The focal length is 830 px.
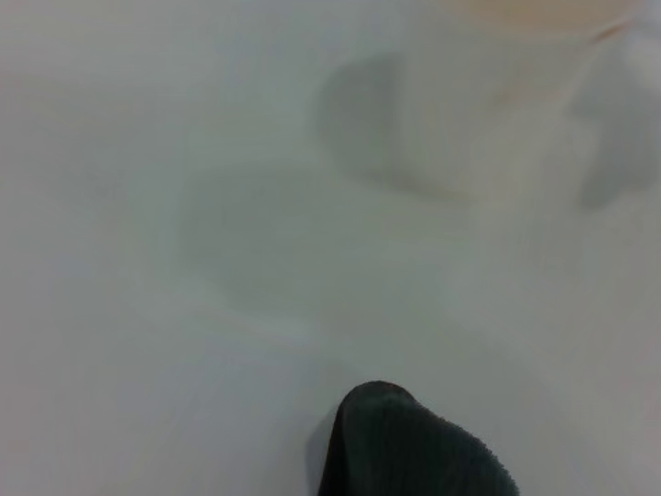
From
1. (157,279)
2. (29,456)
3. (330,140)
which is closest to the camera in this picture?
(29,456)

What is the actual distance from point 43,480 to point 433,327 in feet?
0.42

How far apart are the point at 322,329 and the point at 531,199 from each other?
3.79 inches

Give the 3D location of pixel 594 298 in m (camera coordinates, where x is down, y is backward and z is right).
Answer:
(0.017, -0.287, 0.088)

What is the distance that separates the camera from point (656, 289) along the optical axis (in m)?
0.29

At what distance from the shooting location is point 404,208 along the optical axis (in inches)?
11.93

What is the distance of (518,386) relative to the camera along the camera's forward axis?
264 mm

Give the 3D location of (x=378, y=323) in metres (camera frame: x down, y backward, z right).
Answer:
(0.025, -0.273, 0.016)

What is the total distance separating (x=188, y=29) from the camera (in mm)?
349

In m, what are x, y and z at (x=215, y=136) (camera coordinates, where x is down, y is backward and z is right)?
(-0.042, -0.315, -0.044)

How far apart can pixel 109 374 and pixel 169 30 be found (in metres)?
0.16

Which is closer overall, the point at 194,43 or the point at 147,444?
the point at 147,444

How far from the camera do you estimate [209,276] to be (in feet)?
0.91

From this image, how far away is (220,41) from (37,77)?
0.07 meters

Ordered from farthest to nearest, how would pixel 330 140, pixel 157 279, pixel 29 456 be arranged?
1. pixel 330 140
2. pixel 157 279
3. pixel 29 456

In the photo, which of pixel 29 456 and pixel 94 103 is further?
pixel 94 103

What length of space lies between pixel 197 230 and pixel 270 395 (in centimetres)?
6.8

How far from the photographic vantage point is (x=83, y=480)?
23.3cm

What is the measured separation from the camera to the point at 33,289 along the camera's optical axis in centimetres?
26.8

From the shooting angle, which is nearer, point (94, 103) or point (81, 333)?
point (81, 333)

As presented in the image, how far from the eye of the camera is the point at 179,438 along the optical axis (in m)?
0.24

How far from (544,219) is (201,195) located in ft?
0.40

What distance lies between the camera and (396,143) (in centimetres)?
32.1
